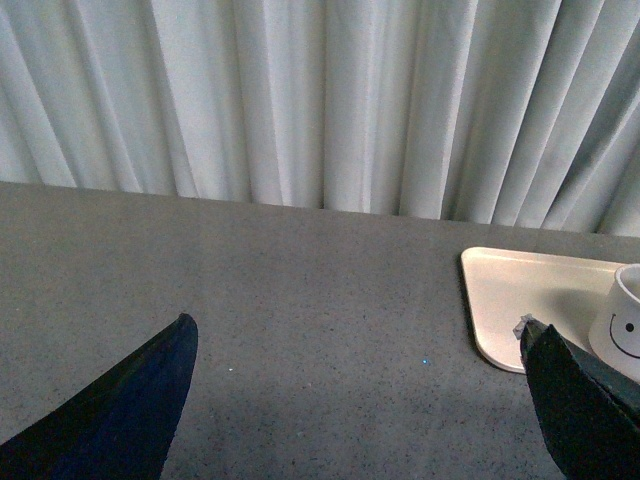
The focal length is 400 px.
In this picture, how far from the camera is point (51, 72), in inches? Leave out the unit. 25.1
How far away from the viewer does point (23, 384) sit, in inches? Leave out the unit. 14.5
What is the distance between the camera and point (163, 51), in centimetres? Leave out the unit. 56.4
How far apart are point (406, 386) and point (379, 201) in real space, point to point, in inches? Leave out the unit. 15.3
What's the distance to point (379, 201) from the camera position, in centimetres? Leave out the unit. 70.4
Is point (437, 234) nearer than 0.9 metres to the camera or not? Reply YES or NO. YES.
